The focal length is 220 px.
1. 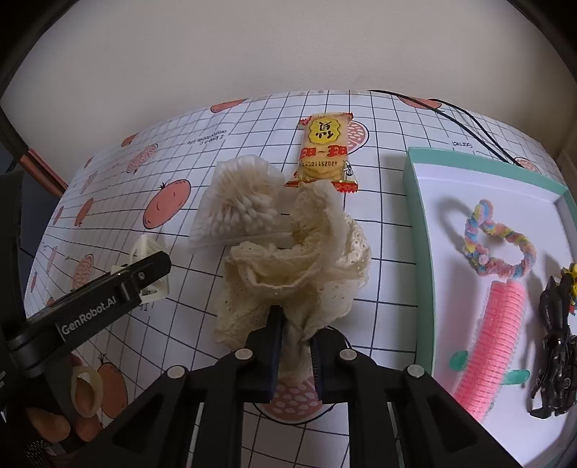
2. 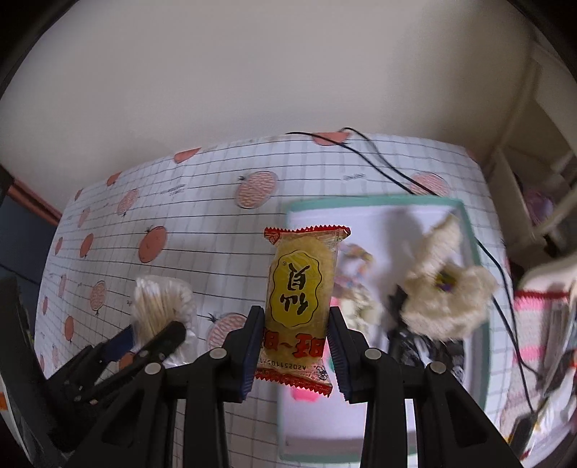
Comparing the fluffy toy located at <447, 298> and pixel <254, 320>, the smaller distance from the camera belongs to pixel <254, 320>.
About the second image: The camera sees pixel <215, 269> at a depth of 0.281 meters.
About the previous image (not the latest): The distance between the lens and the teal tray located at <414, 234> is 0.133 meters.
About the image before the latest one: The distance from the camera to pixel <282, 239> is 0.146 meters.
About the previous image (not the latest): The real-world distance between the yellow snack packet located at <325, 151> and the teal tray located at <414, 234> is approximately 0.092 meters.
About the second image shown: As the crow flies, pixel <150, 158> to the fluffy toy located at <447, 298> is 0.668 meters.
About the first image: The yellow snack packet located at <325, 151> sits 0.159 meters from the camera.
